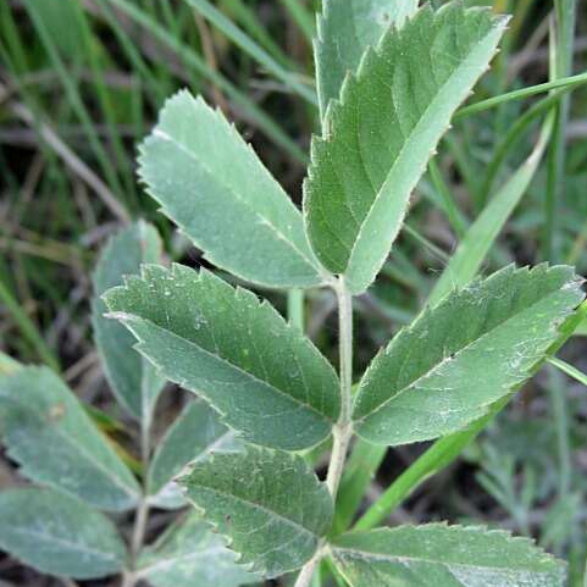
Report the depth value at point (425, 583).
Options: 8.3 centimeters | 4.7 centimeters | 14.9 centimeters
14.9 centimeters
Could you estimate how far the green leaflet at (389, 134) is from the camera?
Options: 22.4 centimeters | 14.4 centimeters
14.4 centimeters
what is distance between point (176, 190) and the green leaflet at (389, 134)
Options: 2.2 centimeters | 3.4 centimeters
3.4 centimeters
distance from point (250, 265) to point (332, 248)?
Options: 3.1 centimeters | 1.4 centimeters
1.4 centimeters
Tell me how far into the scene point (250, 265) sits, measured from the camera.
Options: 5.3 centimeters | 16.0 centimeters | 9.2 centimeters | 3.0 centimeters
16.0 centimeters
